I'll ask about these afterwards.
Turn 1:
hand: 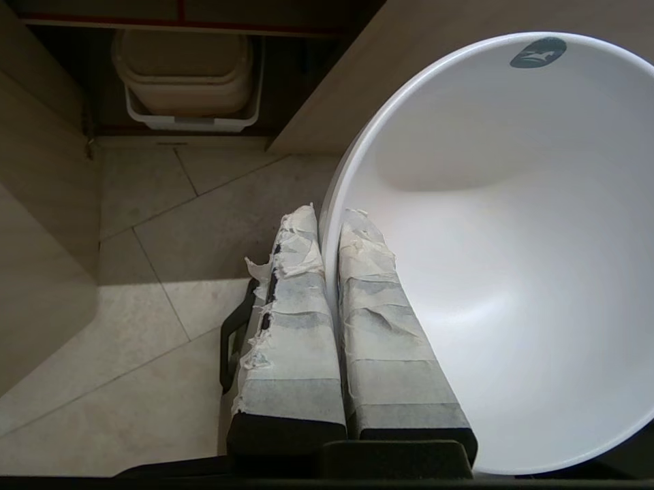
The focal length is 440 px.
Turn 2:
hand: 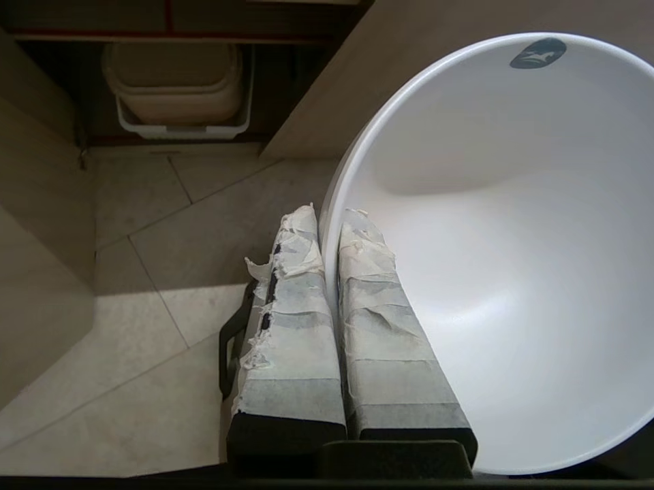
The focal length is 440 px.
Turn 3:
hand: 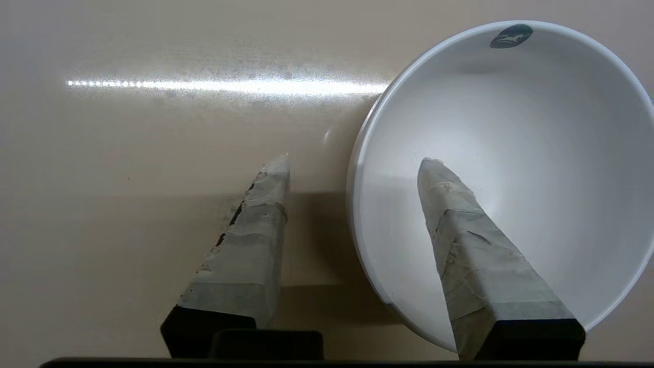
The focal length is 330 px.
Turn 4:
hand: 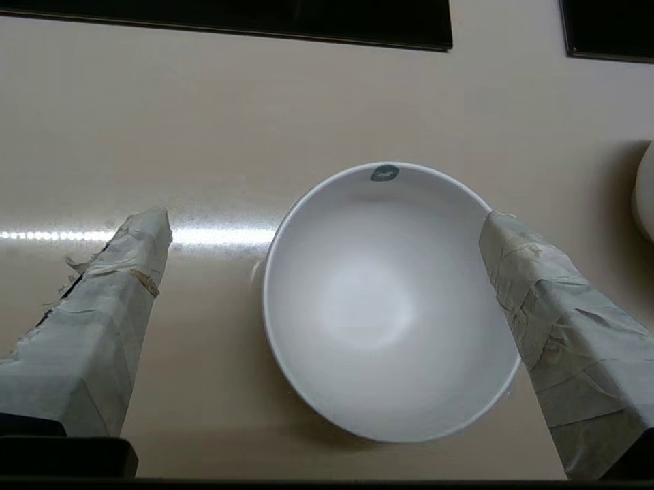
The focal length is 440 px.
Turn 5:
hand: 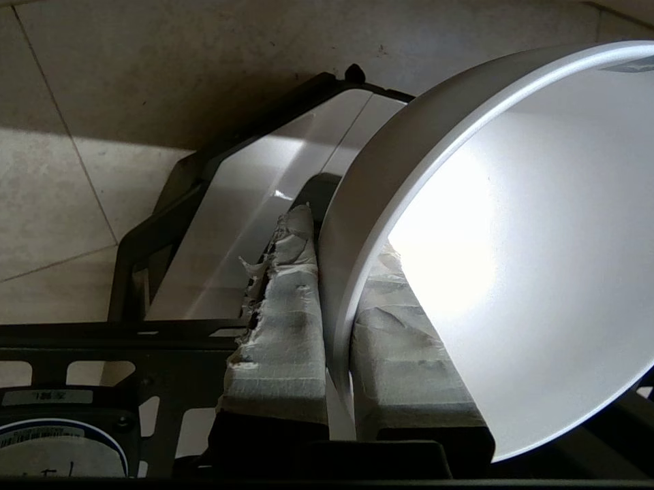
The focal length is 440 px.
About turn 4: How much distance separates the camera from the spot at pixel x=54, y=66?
228 mm

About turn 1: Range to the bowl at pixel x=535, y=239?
183 mm

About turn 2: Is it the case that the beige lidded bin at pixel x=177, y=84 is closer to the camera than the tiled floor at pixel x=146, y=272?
yes

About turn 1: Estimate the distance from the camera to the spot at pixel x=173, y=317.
1114 mm

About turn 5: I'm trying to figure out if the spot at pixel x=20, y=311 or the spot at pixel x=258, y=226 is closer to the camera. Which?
the spot at pixel x=258, y=226

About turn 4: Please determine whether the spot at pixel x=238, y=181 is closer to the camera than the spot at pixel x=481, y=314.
no

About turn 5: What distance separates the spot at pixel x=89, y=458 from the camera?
205 mm

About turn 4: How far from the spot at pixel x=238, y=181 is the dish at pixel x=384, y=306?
104 mm

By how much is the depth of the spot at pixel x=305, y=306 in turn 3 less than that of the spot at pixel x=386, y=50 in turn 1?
329 mm

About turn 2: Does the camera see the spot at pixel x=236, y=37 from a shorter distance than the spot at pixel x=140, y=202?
yes

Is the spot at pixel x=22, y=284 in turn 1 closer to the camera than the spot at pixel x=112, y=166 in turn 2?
yes

